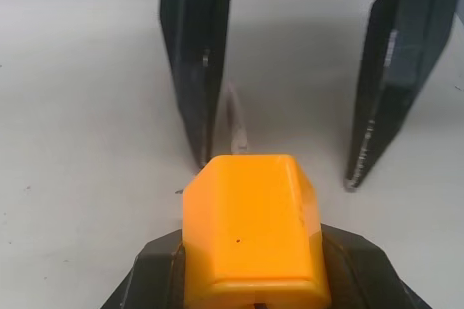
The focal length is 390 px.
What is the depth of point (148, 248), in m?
0.083
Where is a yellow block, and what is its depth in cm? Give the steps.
Pixel: (251, 234)
Opposite edges: (252, 155), (257, 302)
Size in the image = √((257 − 252)² + (302 − 155)²) = 147 px
True size ≈ 3.2 cm
Depth = focal length × true size ÷ size in the image = 390 × 3.2 ÷ 147 = 8.5 cm
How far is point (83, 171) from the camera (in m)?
0.119
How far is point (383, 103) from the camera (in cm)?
9.7
